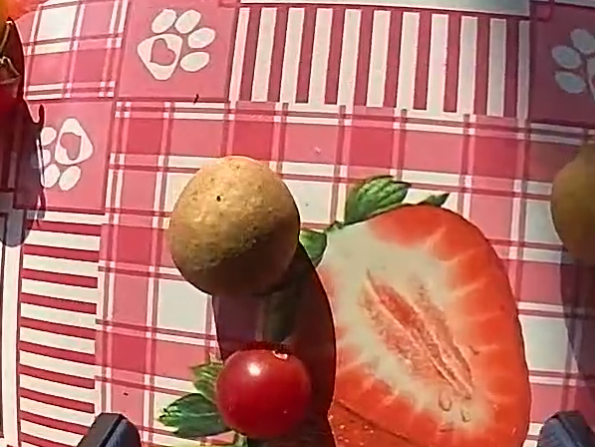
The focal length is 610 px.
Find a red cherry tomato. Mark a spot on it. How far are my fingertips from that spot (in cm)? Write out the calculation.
Where the fingertips would meet: pixel (341, 430), depth ≈ 12.9 cm
Red cherry tomato: pixel (260, 388), depth ≈ 11.9 cm
Ahead = object depth − fingertip depth = 11.9 − 12.9 = -1.0 cm
Right of the fingertips ≈ -1.6 cm
Down from the fingertips ≈ -1.1 cm
Distance = √(ahead² + right² + down²) = √((-1.0)² + (-1.6)² + (-1.1)²) = 2.2 cm
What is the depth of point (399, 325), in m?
0.130
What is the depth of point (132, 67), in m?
0.139
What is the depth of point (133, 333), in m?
0.139
